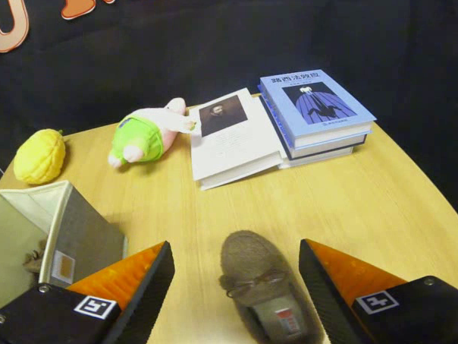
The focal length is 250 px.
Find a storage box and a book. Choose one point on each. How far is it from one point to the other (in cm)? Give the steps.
Storage box: pixel (34, 214), depth: about 29.2 cm
Book: pixel (236, 146), depth: about 46.3 cm
Gap in the image plane: about 35.6 cm
Depth gap = 46.3 - 29.2 = 17.1 cm
Distance = sqrt(gap in the image plane^2 + depth gap^2) = sqrt(35.6^2 + 17.1^2) = 39.5 cm
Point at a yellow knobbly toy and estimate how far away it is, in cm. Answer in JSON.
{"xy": [37, 162], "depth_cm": 49.2}
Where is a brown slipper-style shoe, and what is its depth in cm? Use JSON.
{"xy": [263, 290], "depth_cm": 23.3}
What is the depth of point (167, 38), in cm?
65.0
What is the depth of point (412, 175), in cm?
40.5
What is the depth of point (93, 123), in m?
0.795
